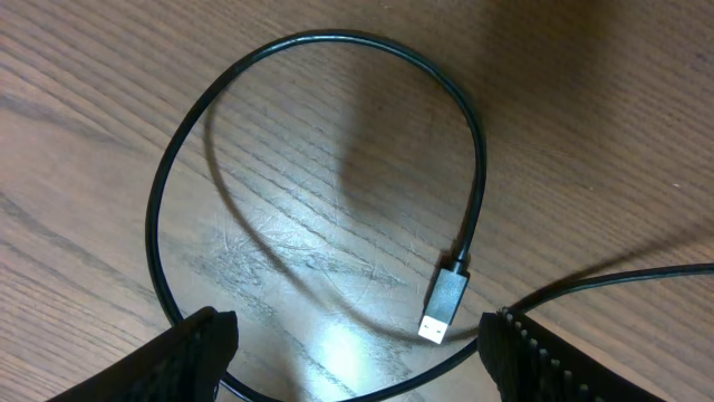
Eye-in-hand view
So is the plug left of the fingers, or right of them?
right
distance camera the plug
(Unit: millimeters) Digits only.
172
